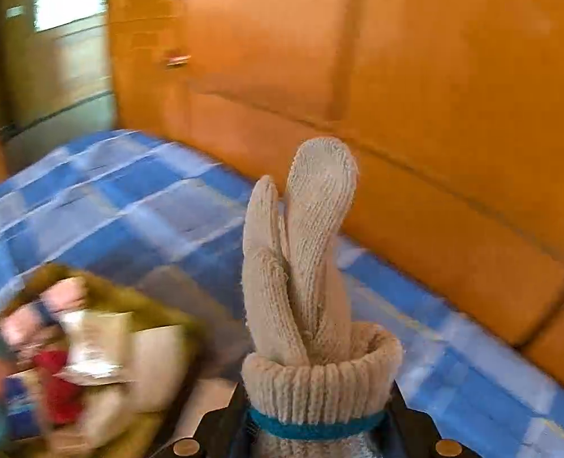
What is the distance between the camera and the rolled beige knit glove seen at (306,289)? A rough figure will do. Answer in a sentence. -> The camera is 10 centimeters from the rolled beige knit glove seen at (306,289).
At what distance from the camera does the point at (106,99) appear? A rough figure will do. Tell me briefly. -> 308 centimeters.
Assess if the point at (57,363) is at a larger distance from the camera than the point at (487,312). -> no
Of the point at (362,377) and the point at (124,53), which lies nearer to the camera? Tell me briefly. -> The point at (362,377).
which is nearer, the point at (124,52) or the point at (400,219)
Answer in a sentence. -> That's the point at (400,219).
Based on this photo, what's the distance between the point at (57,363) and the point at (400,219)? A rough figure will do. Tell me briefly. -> Straight line: 47 centimeters.
